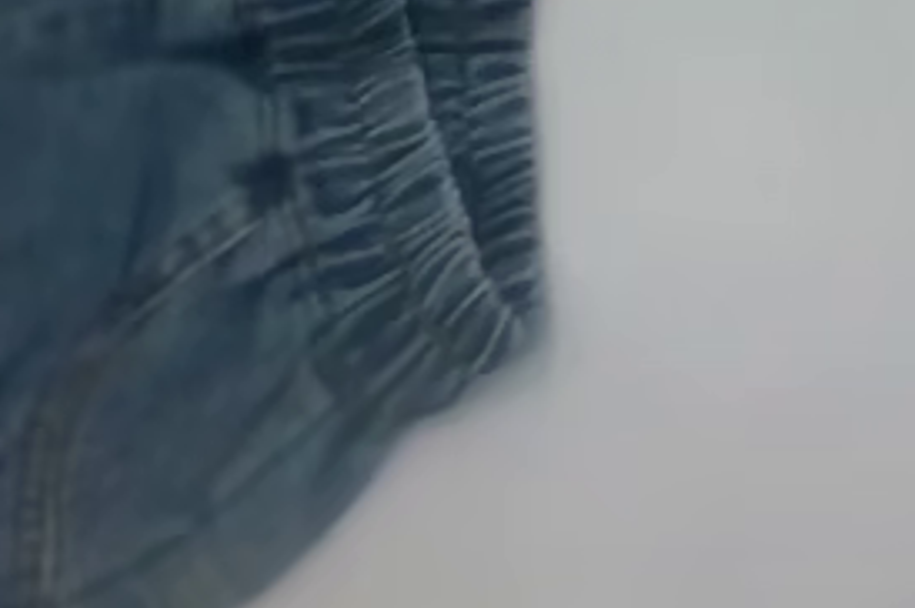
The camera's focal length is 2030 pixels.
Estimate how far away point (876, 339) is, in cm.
46.8
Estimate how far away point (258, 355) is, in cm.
47.8
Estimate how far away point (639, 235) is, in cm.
49.0
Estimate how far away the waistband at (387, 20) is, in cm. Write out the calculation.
Physical size ≈ 7.2 cm
Edges: (255, 20), (529, 20)
Size in the image = 529 - 255 = 274 px
Distance from the camera = focal length · physical size / size in the image = 2030 · 7.2 / 274 = 53.3 cm
